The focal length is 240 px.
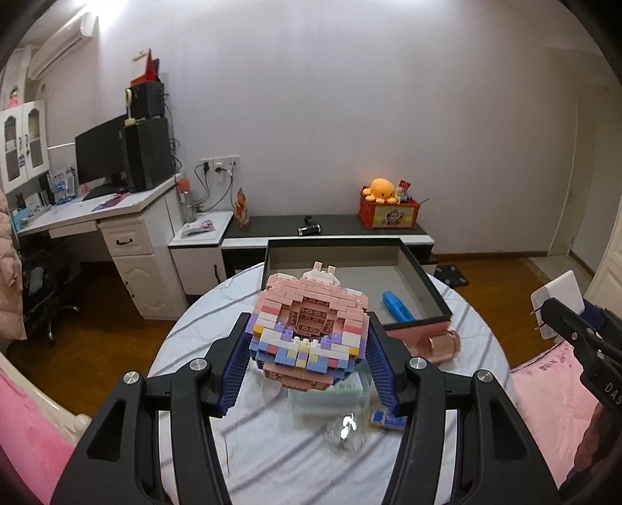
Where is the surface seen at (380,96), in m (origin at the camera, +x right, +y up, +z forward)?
(0.439, 0.928, 1.120)

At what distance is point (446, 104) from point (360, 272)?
1.451 meters

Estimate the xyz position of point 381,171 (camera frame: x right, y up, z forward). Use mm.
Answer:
(475, 524, 1378)

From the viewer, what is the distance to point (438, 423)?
4.5 cm

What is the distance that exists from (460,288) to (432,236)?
0.459 meters

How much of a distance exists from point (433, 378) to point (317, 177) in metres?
1.412

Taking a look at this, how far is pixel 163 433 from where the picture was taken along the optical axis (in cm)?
18.9

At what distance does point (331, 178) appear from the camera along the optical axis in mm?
1386

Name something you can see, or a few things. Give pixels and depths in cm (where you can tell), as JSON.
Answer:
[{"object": "round table", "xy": [271, 466]}, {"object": "pastel brick model", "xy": [306, 330], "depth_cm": 10.5}, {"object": "shallow dark box", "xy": [432, 291], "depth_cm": 35.5}]

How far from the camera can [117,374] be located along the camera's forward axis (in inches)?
33.22

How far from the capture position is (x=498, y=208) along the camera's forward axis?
1.535 metres

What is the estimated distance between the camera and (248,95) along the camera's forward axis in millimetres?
1085

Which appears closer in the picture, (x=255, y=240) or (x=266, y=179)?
(x=255, y=240)

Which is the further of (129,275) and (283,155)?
(283,155)

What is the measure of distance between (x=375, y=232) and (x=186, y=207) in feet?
3.612

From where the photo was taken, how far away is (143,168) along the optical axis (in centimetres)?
93.1

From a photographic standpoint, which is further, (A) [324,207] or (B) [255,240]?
(A) [324,207]

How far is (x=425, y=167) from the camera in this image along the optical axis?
1.366 metres
